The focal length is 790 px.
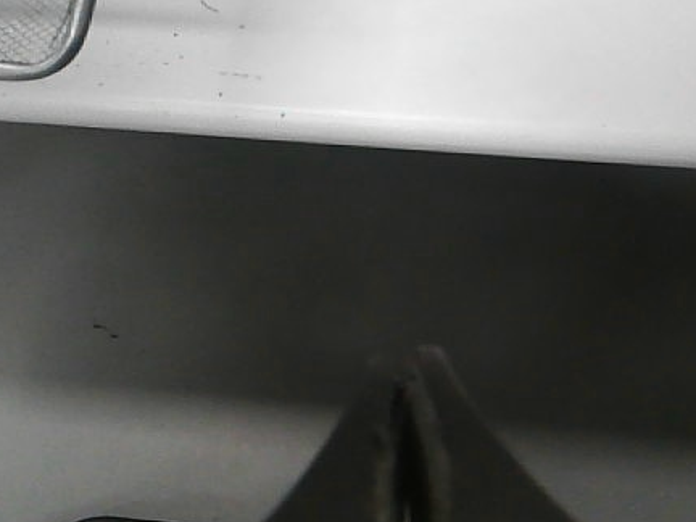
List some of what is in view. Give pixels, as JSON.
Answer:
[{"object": "rack", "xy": [82, 24]}]

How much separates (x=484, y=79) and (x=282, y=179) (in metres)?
0.807

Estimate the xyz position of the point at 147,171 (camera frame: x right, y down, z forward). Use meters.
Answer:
(-0.294, -0.132, 1.182)

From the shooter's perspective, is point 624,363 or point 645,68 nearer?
point 645,68

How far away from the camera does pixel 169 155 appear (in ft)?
3.826

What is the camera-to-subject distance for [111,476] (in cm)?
108.3

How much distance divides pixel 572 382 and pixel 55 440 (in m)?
0.687

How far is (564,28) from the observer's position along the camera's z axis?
14.47 inches

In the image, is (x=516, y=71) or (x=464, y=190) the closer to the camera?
(x=516, y=71)

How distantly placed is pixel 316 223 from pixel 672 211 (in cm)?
50.4

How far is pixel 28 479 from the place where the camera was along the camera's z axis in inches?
43.00

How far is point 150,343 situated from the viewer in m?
1.125

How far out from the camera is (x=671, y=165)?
357 mm

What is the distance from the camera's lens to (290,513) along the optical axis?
7.6cm

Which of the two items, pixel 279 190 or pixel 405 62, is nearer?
pixel 405 62

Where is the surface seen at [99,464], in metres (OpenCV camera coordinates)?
(-0.322, 0.263, 1.088)

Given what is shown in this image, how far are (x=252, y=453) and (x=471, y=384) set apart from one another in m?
0.301

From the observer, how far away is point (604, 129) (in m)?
0.353
